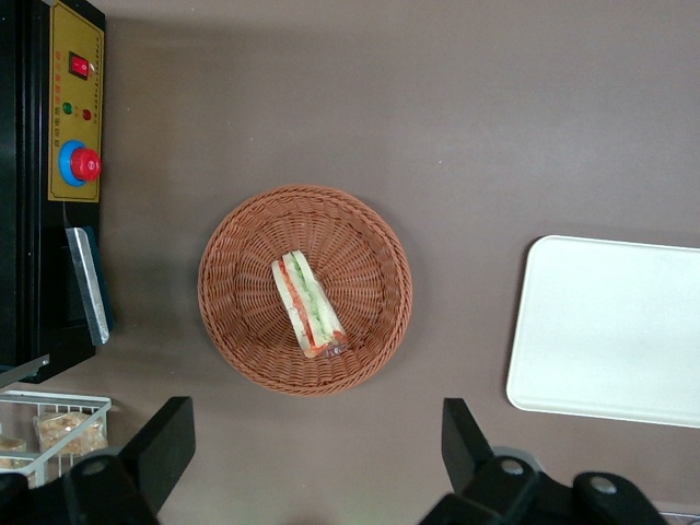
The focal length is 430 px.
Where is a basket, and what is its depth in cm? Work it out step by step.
Location: (235, 328)
Endpoints: (198, 290), (411, 290)
Size in pixels = 411 - 198 = 213 px
Actual size ≈ 29.0 cm
Depth = focal length · actual size / size in pixels = 430 · 29.0 / 213 = 58.5 cm
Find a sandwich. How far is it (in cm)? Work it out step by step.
Location: (311, 304)
Endpoints: (289, 315), (326, 297)
Size in pixels = √((326 - 289)² + (315 - 297)²) = 41 px
Actual size ≈ 5.3 cm
Depth = focal length · actual size / size in pixels = 430 · 5.3 / 41 = 55.6 cm
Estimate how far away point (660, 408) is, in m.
0.629
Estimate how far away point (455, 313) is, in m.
0.624
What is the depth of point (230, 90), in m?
0.589
